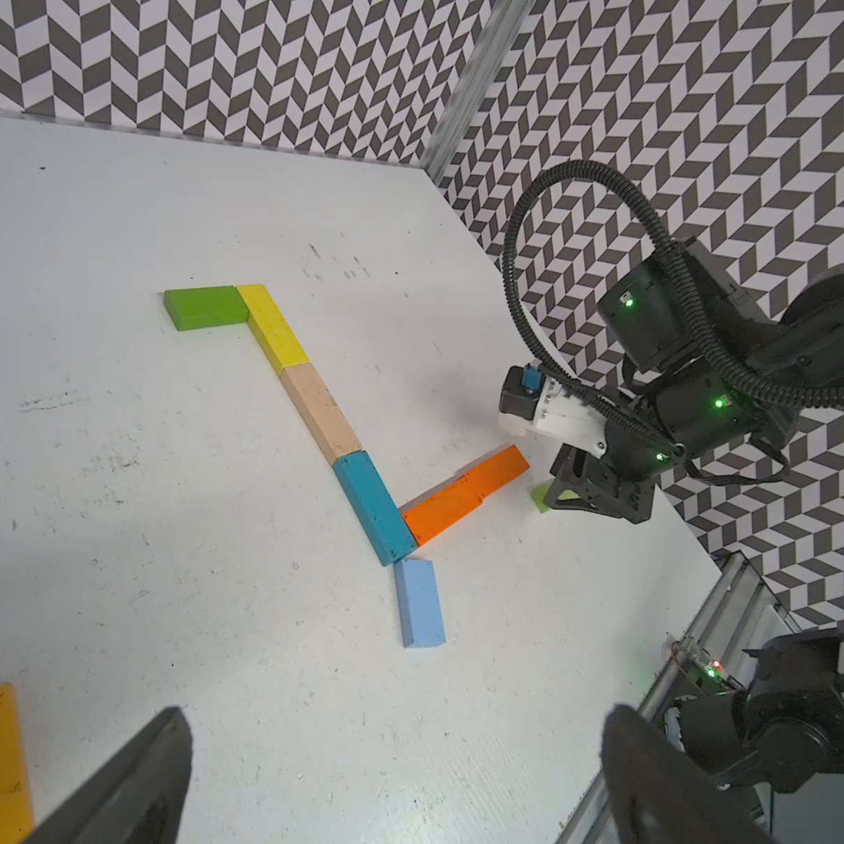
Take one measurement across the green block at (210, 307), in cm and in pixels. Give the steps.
Real size: about 6.5 cm
Edge pixels: (168, 311), (245, 304)
Apparent size = sqrt((245 - 168)^2 + (311 - 304)^2) = 77 px
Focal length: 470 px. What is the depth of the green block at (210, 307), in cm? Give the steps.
Depth = focal length * real size / apparent size = 470 * 6.5 / 77 = 39.7 cm
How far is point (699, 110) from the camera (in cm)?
55.1
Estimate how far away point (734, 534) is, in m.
0.62
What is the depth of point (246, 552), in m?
0.33
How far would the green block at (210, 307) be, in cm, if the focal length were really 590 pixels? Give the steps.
Depth = focal length * real size / apparent size = 590 * 6.5 / 77 = 49.8 cm
